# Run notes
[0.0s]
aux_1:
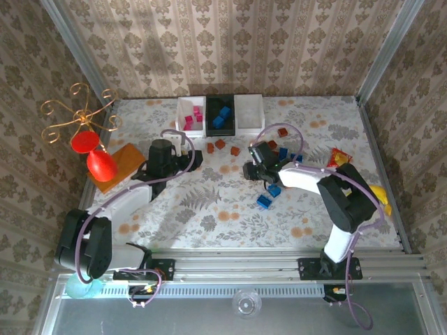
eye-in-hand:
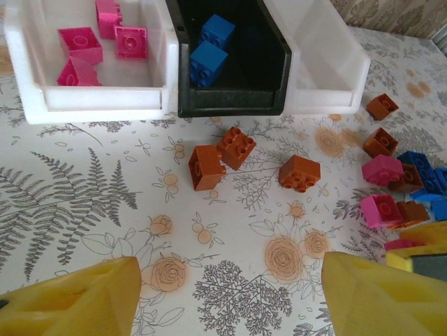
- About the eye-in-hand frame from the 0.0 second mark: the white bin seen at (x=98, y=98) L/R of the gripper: Left.
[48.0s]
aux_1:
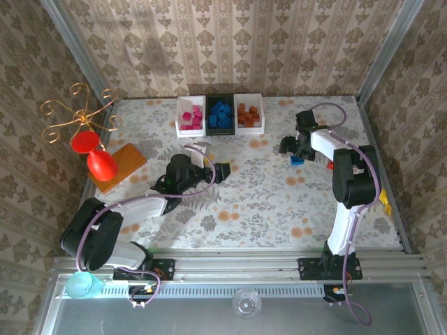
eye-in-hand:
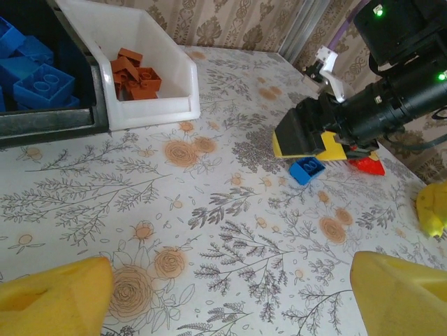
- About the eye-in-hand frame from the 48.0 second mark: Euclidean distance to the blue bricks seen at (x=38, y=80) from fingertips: 28.5 cm.
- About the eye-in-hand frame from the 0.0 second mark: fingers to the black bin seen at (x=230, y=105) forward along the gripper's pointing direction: 21.0 cm.
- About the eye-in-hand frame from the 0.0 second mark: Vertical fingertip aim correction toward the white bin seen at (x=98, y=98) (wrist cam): Up.
